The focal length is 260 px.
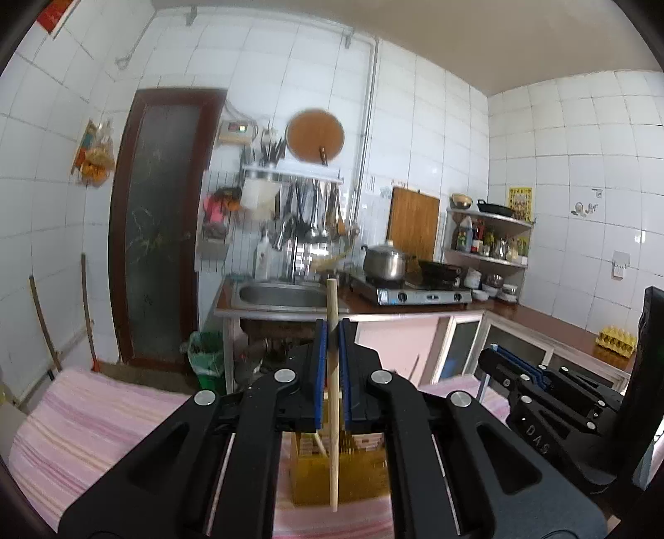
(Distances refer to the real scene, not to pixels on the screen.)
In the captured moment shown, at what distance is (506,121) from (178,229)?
282.3 cm

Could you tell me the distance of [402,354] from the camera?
1316 mm

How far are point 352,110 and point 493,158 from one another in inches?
57.47

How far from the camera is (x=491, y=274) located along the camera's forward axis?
1.851 meters

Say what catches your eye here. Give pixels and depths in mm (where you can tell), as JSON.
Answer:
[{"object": "yellowish holder", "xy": [361, 477], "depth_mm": 237}, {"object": "upright wooden chopstick", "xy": [333, 419]}]

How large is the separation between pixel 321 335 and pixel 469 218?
2.000 metres

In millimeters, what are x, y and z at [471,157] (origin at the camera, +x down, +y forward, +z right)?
(-953, 1898, 1239)

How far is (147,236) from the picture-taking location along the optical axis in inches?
49.44

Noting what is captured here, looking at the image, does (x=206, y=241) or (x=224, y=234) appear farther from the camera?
(x=206, y=241)

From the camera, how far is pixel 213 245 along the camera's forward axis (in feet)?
4.538

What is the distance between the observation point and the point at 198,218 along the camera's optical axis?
1.336m

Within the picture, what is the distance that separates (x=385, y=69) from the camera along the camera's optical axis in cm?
149.6

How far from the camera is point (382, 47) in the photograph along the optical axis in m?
1.447

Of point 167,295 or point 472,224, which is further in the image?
point 472,224

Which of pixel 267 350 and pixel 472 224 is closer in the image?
pixel 267 350

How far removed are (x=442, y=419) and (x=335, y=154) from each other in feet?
5.304

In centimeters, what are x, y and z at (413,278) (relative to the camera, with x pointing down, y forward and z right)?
(9.2, 158.5, 52.2)

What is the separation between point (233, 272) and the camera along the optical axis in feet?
4.747
